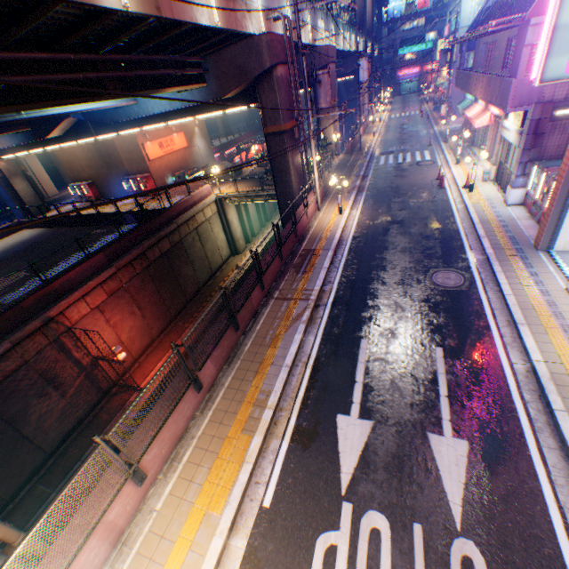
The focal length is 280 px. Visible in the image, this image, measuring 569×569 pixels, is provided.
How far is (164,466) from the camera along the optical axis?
6.77 metres

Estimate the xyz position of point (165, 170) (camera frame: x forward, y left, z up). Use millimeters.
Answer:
(30875, 12881, 12398)

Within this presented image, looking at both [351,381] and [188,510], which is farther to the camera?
[351,381]

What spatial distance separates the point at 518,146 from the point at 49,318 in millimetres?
23601

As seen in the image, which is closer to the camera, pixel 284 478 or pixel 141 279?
pixel 284 478

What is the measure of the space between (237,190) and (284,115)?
916 cm

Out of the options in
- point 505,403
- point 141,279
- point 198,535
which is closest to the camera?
point 198,535

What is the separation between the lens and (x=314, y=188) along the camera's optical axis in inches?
760

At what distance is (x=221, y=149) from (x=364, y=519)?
51.5 meters

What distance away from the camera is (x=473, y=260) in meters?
11.5

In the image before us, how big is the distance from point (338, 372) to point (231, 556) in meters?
4.68

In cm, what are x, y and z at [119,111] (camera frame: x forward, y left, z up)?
(1916, 1110, 1164)

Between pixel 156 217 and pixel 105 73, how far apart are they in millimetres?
10332

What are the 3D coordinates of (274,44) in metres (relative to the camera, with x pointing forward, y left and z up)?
(14.72, 0.53, 12.40)

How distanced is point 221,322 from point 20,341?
34.3 ft

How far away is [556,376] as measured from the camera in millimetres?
6879

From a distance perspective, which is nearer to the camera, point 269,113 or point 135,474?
point 135,474

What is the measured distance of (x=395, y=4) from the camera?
6775 cm

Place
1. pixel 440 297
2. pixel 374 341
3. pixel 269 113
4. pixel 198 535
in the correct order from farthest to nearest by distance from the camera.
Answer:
1. pixel 269 113
2. pixel 440 297
3. pixel 374 341
4. pixel 198 535

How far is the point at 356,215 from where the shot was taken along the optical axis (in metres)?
17.3

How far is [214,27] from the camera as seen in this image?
11.4m

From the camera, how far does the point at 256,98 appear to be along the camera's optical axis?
56.9 ft

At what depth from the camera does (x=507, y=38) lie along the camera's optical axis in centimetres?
1673
